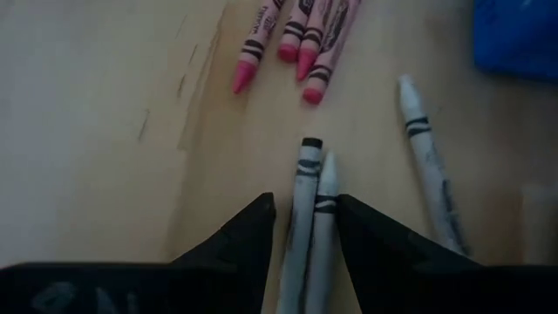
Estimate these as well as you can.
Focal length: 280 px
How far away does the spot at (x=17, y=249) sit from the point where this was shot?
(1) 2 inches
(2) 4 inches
(2)
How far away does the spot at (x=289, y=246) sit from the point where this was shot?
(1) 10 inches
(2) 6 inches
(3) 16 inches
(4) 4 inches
(4)
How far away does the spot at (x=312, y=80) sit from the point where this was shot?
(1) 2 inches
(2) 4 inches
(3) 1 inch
(2)
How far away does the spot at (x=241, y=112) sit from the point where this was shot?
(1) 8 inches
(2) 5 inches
(2)
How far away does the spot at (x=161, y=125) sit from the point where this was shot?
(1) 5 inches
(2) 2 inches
(1)
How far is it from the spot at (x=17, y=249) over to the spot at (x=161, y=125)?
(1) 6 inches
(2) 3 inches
(2)
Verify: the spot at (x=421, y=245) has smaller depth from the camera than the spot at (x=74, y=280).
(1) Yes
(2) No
(2)
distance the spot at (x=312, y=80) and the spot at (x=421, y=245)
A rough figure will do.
3 inches
